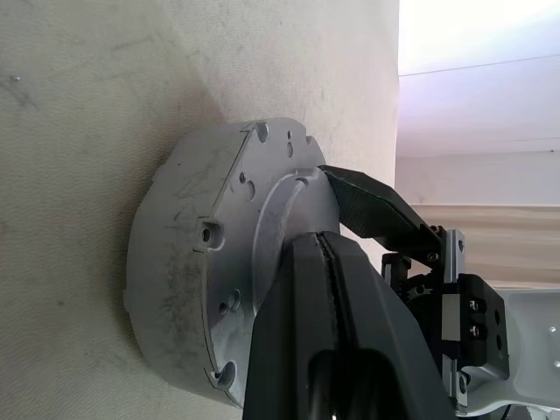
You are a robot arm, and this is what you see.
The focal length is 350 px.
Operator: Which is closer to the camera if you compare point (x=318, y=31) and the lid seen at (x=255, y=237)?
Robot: lid seen at (x=255, y=237)
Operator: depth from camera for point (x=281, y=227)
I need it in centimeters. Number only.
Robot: 9.7
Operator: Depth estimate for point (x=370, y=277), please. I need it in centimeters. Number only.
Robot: 7.4
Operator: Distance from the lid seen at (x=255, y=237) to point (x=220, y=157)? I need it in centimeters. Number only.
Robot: 2.3
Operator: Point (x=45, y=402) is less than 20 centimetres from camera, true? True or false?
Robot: True
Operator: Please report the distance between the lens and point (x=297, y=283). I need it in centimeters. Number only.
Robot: 7.4
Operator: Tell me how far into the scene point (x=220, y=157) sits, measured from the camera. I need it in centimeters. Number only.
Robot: 9.1
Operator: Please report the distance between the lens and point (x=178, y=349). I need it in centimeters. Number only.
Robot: 8.2
